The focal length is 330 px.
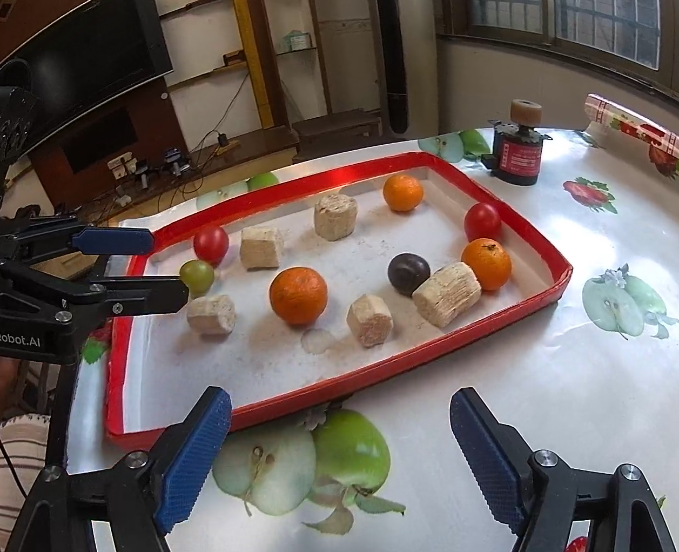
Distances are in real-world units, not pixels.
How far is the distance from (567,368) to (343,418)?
0.449 feet

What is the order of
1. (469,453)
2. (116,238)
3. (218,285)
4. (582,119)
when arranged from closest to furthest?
(469,453), (116,238), (218,285), (582,119)

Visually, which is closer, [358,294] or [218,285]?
[358,294]

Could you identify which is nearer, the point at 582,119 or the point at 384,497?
the point at 384,497

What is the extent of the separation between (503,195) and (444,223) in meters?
0.10

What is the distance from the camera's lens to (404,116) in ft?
5.81

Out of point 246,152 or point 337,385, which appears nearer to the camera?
point 337,385

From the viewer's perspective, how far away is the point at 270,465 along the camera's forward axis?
0.480 ft

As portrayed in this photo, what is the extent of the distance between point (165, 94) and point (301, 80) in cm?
83.8

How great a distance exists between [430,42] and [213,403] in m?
2.05

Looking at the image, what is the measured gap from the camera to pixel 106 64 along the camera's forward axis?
1.23m

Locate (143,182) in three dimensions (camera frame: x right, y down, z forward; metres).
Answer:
(-1.086, -0.544, 1.578)

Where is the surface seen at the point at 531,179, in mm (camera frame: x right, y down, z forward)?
(211, -111, 312)

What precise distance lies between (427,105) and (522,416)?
2.00m

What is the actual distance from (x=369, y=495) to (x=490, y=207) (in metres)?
0.21

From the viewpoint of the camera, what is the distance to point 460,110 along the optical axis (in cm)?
177.7

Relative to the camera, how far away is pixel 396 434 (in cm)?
15.2

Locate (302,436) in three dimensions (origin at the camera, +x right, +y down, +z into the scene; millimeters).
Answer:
(-19, 83, 157)

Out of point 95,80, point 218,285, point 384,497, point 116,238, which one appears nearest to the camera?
point 384,497

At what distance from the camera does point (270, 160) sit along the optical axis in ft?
5.54

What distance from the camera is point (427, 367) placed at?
0.586 ft

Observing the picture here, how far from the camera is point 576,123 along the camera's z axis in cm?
107.1

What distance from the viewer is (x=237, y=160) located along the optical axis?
5.392ft
